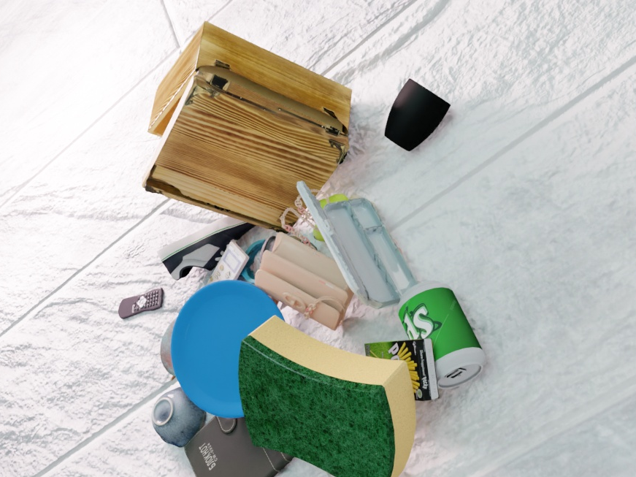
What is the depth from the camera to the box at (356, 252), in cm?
101.6
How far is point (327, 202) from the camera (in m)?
1.122
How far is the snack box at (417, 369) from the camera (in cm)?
94.8
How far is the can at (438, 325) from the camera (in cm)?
95.3
